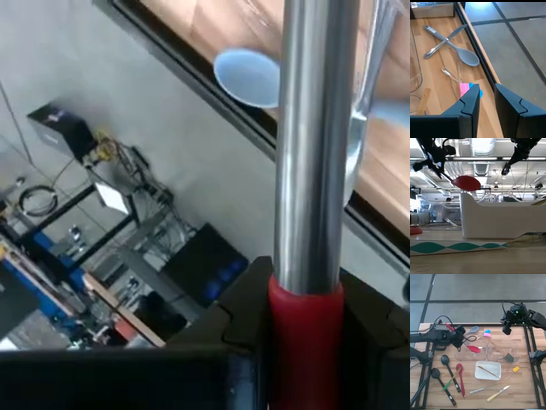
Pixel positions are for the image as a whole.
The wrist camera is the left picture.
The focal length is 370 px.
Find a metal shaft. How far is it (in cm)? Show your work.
Position in the image: (313, 136)
Opposite edges: (278, 144), (345, 148)
Size in pixels = sqrt((345 - 278)^2 + (148 - 144)^2) = 67 px
Real size ≈ 1.3 cm
Depth = focal length * real size / size in pixels = 370 * 1.3 / 67 = 7.2 cm
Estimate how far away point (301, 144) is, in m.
0.068
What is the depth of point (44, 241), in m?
2.950
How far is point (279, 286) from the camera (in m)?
0.077
